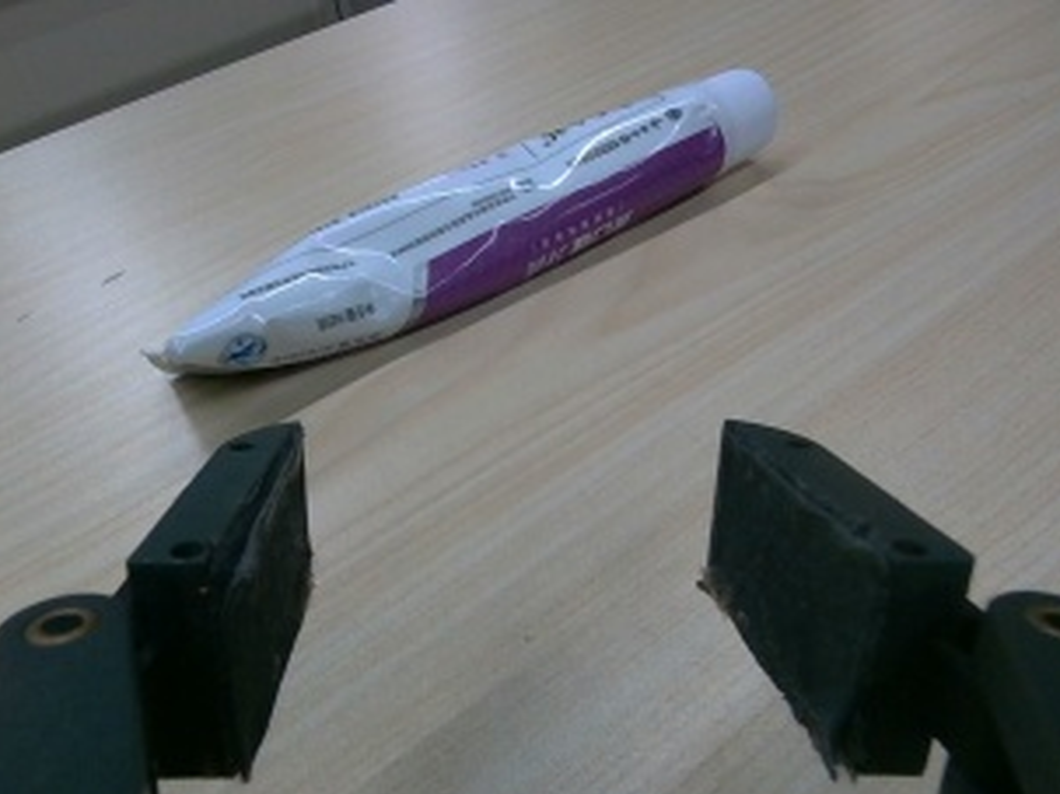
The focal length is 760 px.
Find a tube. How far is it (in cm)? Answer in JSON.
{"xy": [481, 218], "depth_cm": 20.5}
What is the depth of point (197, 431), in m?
0.196
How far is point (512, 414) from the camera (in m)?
0.180
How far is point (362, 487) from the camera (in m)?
0.171
